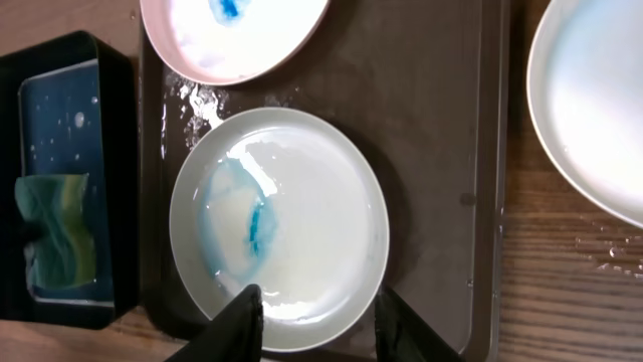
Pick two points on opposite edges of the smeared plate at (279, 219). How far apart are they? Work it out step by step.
Real size: about 18.9 cm
Edge pixels: (181, 170), (379, 283)
Size in the image = sqrt((379 - 181)^2 + (283 - 170)^2) = 228 px
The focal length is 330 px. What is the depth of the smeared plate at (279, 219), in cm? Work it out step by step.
Depth = focal length * real size / size in the image = 330 * 18.9 / 228 = 27.4 cm
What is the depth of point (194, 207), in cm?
29.4
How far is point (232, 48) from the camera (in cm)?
27.4
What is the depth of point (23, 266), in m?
0.36
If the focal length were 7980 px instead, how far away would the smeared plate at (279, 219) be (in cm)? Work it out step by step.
Depth = focal length * real size / size in the image = 7980 * 18.9 / 228 = 661.5 cm
